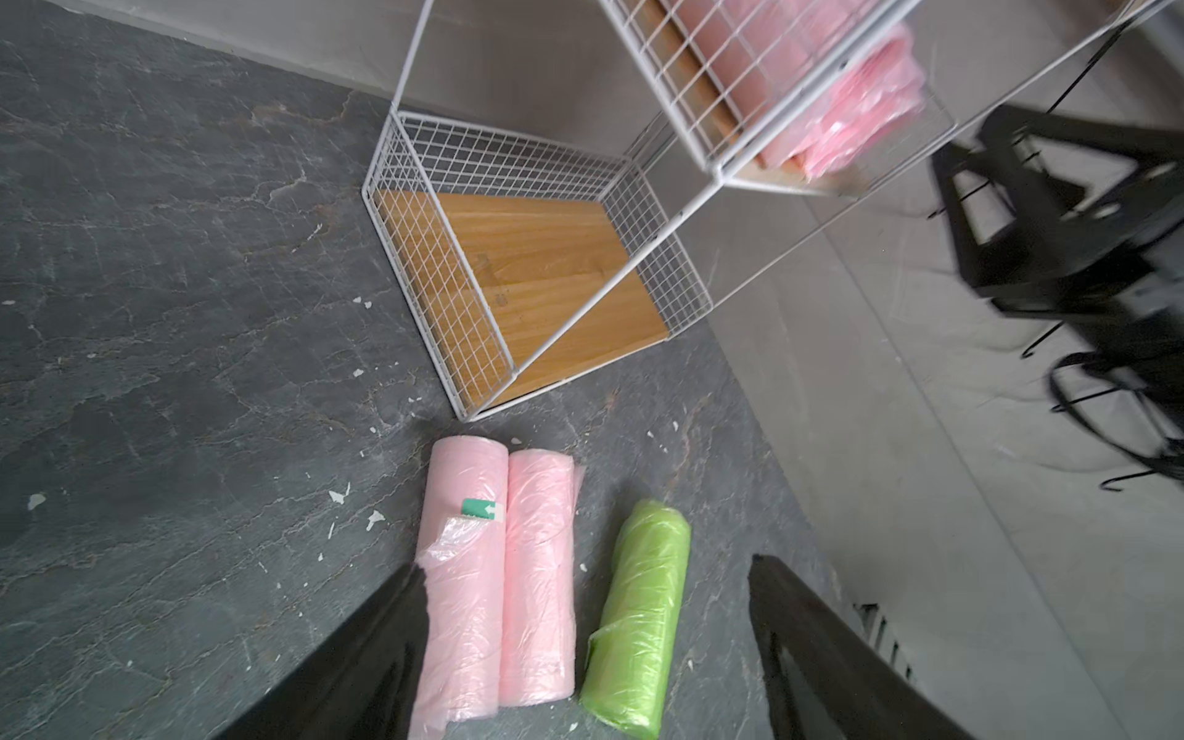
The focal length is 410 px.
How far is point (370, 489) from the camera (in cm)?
25.4
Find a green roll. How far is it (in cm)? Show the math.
Location: (631, 645)
Endpoints: (602, 612), (677, 625)
Apparent size = √((677 − 602)² + (625 − 612)²) = 76 px
Physical size ≈ 5.2 cm
Depth = focal length × physical size / apparent size = 410 × 5.2 / 76 = 28.1 cm
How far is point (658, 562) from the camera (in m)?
0.309
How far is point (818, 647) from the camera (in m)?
0.070
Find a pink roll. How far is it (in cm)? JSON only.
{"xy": [544, 479], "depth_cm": 27.9}
